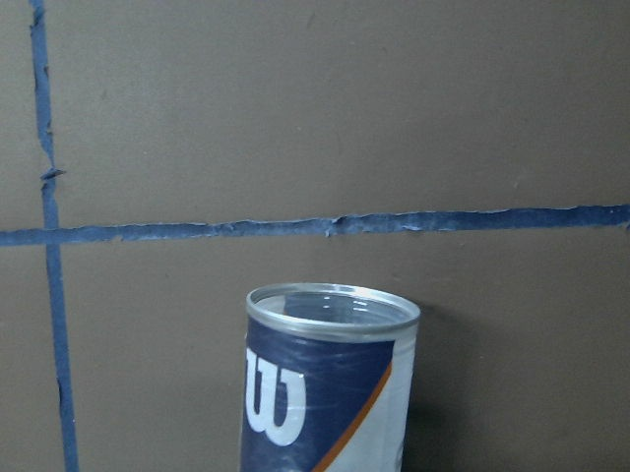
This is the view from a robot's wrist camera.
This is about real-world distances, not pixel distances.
| measured distance pixel (x=586, y=221) to pixel (x=31, y=248) | 30.9 cm |
| camera proximity pixel (x=15, y=164) vs pixel (x=292, y=137) | pixel (x=292, y=137) |
| camera range to pixel (x=68, y=61) | 26.6 cm |
| pixel (x=506, y=45) / pixel (x=15, y=164) distance | 28.5 cm |
| viewer distance to pixel (x=506, y=45) | 21.7 cm |
| pixel (x=554, y=41) depth from viewpoint | 21.3 cm |
